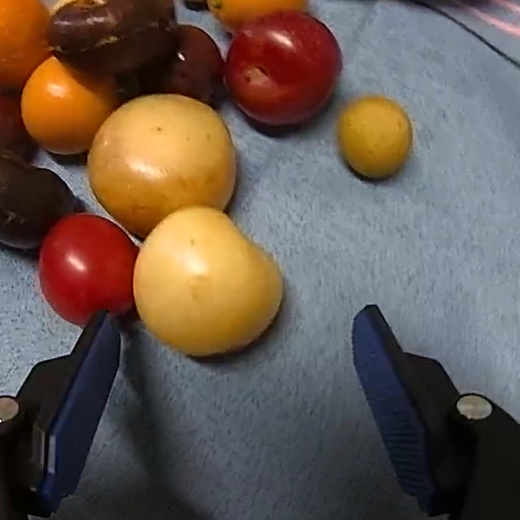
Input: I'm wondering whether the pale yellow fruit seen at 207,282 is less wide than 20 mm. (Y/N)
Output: N
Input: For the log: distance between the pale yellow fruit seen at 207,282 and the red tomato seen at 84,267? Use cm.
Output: 3.4
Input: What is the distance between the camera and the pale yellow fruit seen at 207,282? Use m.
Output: 0.108
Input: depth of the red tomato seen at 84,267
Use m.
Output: 0.118
